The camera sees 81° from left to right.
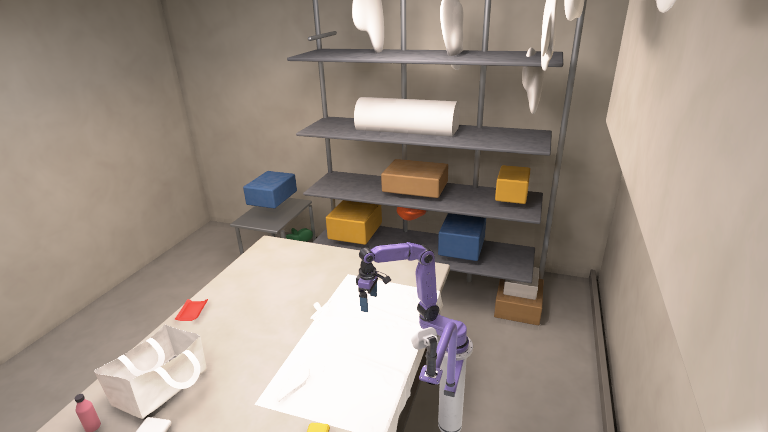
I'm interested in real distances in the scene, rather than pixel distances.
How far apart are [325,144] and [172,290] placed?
76.50 inches

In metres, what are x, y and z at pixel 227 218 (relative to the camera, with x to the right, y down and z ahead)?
(-1.810, 0.029, 5.243)

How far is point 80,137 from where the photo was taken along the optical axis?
3.70m

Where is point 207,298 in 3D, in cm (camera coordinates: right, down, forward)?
(-104.5, 48.8, 268.3)

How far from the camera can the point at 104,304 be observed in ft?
12.98

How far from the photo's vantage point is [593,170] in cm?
367.1

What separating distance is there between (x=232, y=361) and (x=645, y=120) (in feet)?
6.66

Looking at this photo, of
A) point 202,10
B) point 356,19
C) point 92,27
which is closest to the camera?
point 356,19

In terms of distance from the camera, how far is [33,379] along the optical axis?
10.516ft

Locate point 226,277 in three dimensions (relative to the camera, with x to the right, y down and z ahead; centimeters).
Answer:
(-99.9, 39.0, 287.4)

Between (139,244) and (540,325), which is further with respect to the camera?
(139,244)

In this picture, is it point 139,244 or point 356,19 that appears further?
point 139,244

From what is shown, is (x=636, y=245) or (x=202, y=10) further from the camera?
(x=202, y=10)

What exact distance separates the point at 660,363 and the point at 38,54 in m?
4.41

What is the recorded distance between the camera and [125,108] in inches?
160.19

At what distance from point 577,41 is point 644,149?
6.260ft

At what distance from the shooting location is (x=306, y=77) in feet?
13.58

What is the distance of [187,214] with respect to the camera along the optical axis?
4.97 meters

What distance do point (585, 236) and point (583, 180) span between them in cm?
52.3

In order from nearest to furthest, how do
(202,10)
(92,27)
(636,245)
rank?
1. (636,245)
2. (92,27)
3. (202,10)

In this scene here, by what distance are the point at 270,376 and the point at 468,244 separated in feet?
6.17

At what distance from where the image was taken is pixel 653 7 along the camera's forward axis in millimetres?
1535

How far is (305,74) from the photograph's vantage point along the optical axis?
13.550 feet
